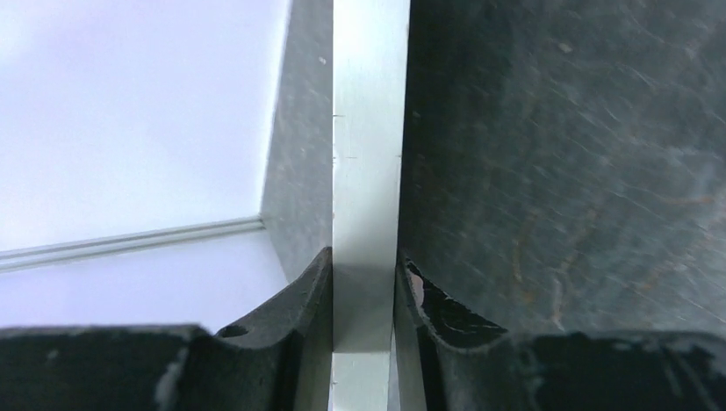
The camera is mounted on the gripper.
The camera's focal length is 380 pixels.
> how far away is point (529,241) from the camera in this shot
Depth: 288 millimetres.
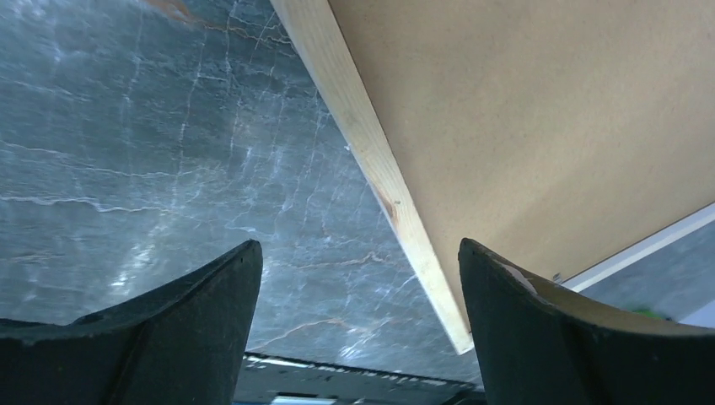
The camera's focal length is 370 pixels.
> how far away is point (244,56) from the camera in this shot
Depth: 130 millimetres.
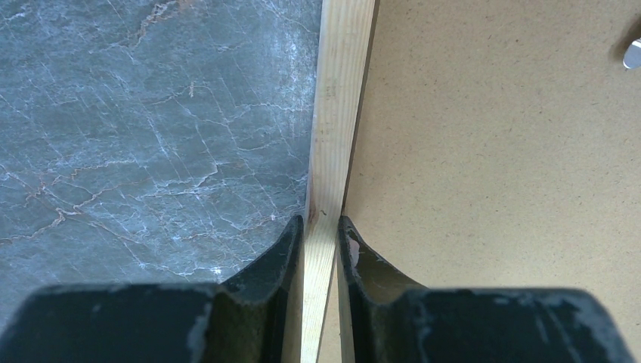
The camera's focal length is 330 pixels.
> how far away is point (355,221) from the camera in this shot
Depth: 164 millimetres.
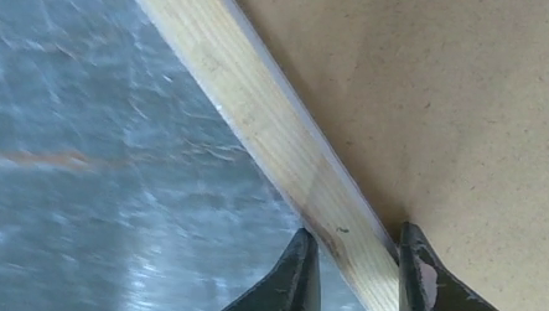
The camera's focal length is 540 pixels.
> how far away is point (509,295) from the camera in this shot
Depth: 159 millimetres.
